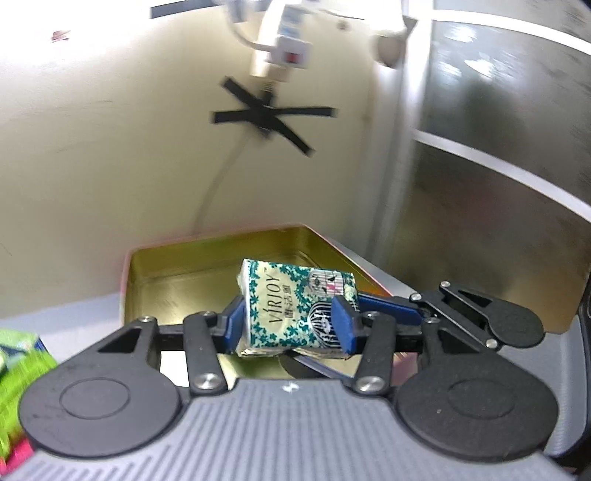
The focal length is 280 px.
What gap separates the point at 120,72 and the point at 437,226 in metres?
0.596

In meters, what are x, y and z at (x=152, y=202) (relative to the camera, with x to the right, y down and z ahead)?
(-0.194, -0.062, 0.346)

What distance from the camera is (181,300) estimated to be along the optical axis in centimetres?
35.5

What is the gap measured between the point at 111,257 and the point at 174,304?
0.391 feet

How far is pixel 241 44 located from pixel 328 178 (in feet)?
0.934

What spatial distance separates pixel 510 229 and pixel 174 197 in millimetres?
560

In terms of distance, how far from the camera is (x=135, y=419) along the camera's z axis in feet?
0.149

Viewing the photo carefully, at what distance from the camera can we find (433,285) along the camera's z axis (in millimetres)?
527

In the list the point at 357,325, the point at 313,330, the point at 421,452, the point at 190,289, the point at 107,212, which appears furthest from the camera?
the point at 190,289

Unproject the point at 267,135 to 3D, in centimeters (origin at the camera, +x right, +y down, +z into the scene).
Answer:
(-3.7, -17.3, 40.3)

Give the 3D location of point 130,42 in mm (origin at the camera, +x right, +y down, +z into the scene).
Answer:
(-208, -264, 236)

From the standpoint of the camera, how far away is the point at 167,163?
338 millimetres

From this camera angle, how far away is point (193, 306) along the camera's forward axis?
1.147 ft

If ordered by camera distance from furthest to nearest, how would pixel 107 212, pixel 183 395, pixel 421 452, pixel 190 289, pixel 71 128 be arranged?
pixel 190 289
pixel 107 212
pixel 71 128
pixel 183 395
pixel 421 452

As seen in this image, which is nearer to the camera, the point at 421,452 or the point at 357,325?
the point at 421,452

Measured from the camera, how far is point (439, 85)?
40.2cm

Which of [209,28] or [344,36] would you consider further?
[344,36]

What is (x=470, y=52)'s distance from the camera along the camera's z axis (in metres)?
0.327

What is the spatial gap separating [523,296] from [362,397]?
0.527 m

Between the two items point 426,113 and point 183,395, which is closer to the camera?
point 183,395

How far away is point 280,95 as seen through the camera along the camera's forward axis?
1.265 feet

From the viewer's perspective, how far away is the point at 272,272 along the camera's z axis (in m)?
0.143

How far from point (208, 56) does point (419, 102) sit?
394 millimetres
